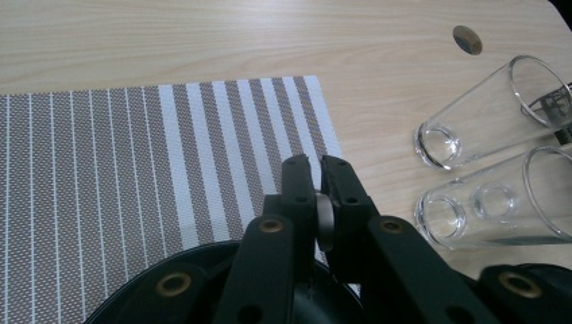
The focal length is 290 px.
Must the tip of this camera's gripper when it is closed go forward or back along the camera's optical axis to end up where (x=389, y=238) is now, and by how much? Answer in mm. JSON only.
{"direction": "back", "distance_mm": 45}

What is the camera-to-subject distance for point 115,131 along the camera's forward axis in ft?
0.742

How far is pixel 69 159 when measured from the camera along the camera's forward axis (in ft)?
0.690

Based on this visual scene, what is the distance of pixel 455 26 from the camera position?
0.401 m

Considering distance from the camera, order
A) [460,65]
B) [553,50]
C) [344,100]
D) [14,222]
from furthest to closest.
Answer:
[553,50] → [460,65] → [344,100] → [14,222]

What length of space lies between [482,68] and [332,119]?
0.251 meters

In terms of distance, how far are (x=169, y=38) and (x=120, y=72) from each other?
55mm

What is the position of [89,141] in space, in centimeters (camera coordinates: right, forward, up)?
(-14.8, 21.9, 1.6)

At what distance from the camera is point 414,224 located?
273mm

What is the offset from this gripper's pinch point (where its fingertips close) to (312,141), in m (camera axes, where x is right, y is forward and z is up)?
(0.015, 0.160, 0.027)

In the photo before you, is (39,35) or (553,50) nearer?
(39,35)

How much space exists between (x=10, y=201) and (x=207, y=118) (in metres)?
0.144

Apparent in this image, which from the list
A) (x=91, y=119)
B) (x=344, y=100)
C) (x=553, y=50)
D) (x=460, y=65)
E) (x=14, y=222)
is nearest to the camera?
(x=14, y=222)

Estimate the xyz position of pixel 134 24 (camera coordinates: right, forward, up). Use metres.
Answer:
(-0.138, 0.263, 0.124)

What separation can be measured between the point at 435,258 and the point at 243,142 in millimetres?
207

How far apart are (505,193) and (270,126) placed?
183 millimetres

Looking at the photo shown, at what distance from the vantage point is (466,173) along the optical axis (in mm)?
313

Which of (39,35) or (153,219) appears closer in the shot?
(153,219)

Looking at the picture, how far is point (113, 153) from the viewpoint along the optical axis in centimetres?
22.1

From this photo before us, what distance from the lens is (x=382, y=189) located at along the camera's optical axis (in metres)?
0.277

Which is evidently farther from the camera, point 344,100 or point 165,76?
point 344,100

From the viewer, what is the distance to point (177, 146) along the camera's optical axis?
9.29 inches

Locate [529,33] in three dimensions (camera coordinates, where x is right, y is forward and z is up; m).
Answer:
(0.376, 0.449, 0.199)

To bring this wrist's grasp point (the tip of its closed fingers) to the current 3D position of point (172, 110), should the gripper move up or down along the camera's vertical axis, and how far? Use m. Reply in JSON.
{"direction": "up", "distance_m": 0.051}

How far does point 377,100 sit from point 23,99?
1.012 feet

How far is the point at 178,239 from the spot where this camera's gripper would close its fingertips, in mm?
141

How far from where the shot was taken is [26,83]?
220 millimetres
